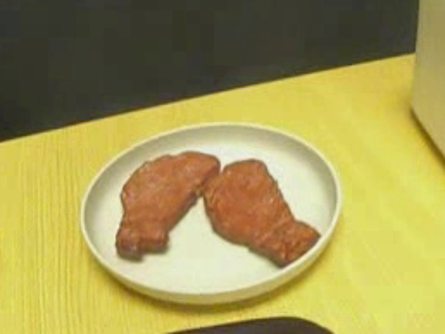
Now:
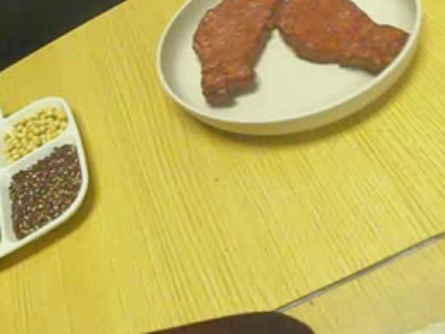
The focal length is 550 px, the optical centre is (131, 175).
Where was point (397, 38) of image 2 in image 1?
[308, 237]
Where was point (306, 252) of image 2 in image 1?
out of view
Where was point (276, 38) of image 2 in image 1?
[199, 208]
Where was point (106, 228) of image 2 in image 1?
out of view
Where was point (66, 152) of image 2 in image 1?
out of view
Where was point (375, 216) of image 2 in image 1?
out of view
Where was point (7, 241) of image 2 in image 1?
out of view
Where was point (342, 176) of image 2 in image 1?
out of view
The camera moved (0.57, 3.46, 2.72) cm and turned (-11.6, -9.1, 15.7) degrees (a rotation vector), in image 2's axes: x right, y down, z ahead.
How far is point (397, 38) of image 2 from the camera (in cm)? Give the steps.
Same point in image 1: (308, 237)
Lens distortion: too large to triangulate
Depth by eye ≈ 33.9 cm
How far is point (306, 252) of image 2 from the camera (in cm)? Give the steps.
Same point in image 1: out of view, so can't triangulate
Depth by eye ≈ 30.5 cm
